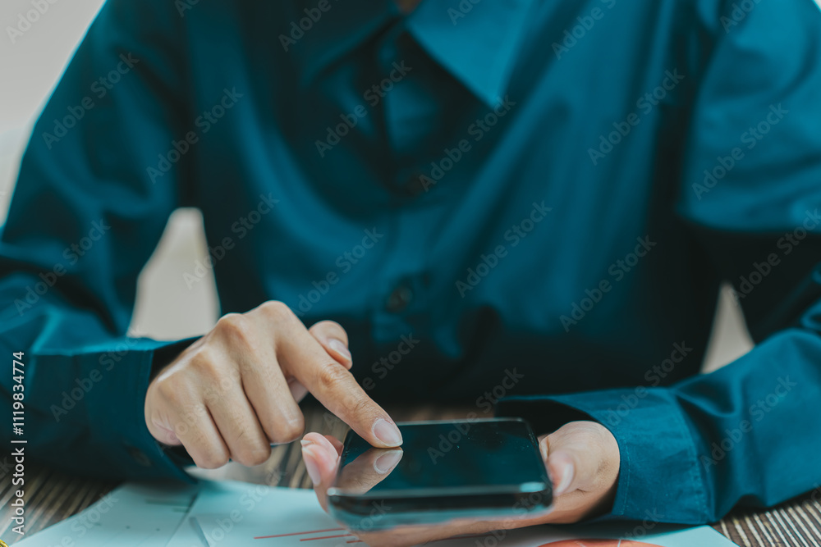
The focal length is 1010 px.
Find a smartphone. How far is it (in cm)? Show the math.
Location: (441, 476)
Opposite edges: (327, 490), (543, 462)
Size in the image = sqrt((543 - 327)**2 + (490 - 462)**2) = 218 px
True size ~ 8.0 cm
Distance from the camera = focal length * true size / size in the image = 1010 * 8.0 / 218 = 37.1 cm
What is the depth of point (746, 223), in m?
0.529
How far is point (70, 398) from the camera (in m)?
0.488
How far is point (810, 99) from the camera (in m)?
0.538
